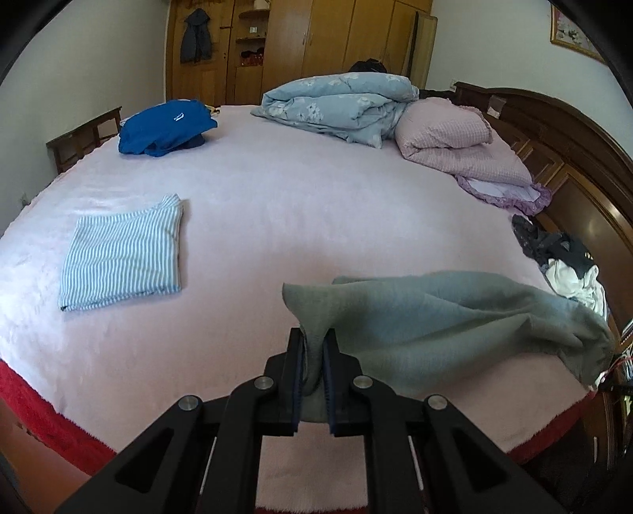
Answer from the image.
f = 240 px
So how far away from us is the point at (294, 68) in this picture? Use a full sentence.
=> The camera is separated from the point at (294, 68) by 1.575 m.
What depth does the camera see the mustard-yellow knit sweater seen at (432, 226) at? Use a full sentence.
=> I can't answer that: there isn't a mustard-yellow knit sweater in the photo.
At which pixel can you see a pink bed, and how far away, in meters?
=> (316, 205), 0.417 m
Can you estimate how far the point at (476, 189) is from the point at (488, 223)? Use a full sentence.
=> A straight line from the point at (488, 223) to the point at (476, 189) would be 0.219 m long.
